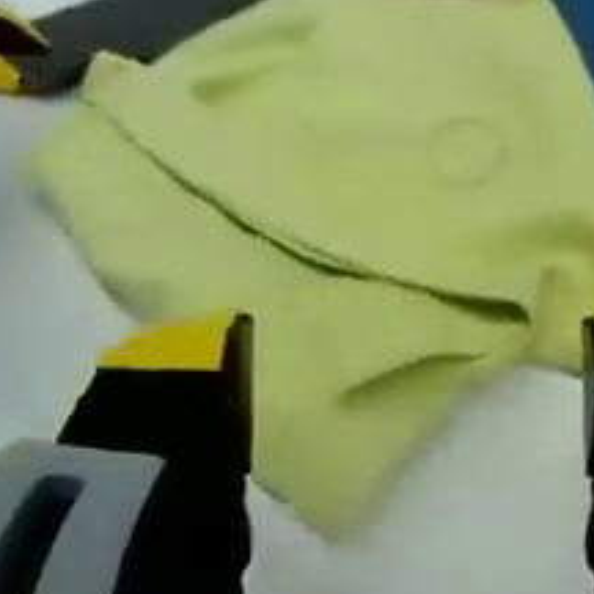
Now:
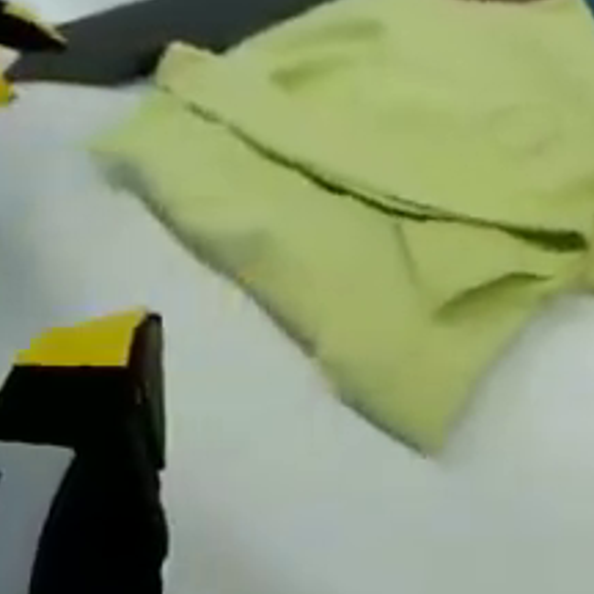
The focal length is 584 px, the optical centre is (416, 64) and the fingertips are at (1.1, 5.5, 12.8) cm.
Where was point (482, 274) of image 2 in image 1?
[404, 350]
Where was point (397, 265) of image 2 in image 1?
[310, 329]
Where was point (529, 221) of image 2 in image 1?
[461, 286]
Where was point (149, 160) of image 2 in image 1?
[67, 188]
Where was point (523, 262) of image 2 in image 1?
[453, 338]
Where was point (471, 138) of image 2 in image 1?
[404, 163]
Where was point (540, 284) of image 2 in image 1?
[472, 363]
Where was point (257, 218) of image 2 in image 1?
[158, 266]
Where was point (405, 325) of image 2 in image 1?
[312, 406]
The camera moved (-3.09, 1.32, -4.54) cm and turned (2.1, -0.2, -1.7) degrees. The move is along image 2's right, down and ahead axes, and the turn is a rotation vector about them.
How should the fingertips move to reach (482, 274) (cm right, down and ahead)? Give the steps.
Same point in image 1: (404, 350)
Lens distortion: too large to triangulate
Estimated depth ≈ 19.6 cm
Right of the camera ≈ 2.3 cm
Down from the camera ≈ 7.4 cm
From the fingertips = (right, down, depth) − fingertips = (2.3, 7.4, 19.6) − (1.1, 5.5, 12.8) = (1.2, 1.9, 6.8) cm
Would the fingertips close on that exact spot? no
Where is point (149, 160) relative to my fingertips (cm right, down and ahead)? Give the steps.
Same point in image 1: (67, 188)
Lens distortion: too large to triangulate
Estimated depth ≈ 29.7 cm
Right of the camera ≈ -14.8 cm
Down from the camera ≈ 5.4 cm
From the fingertips = (right, down, depth) − fingertips = (-14.8, 5.4, 29.7) − (1.1, 5.5, 12.8) = (-15.9, -0.1, 16.9) cm
Would the fingertips close on that exact spot? no
